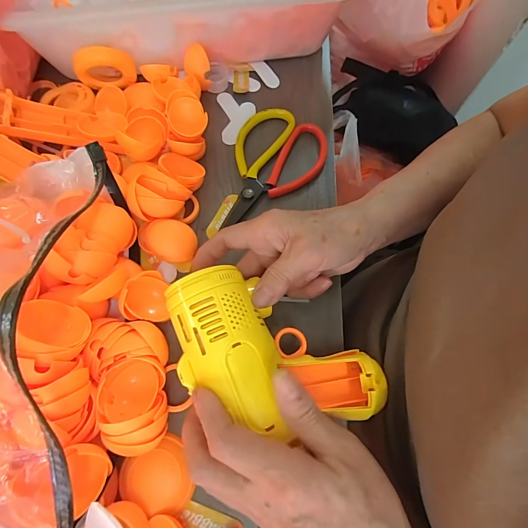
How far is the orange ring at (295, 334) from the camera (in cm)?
24.1
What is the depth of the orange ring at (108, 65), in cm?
32.9
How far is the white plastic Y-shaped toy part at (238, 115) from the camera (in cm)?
34.8
